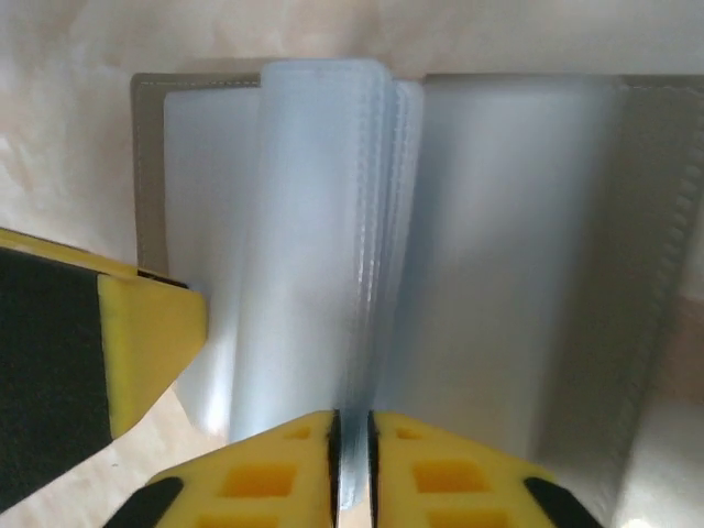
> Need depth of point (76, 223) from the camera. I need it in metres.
roughly 0.182 metres
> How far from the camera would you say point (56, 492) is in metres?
roughly 0.218 metres
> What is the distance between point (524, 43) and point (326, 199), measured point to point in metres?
roughly 0.058 metres
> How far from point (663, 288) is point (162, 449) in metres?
roughly 0.176 metres
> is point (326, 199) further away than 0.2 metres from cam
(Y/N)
N
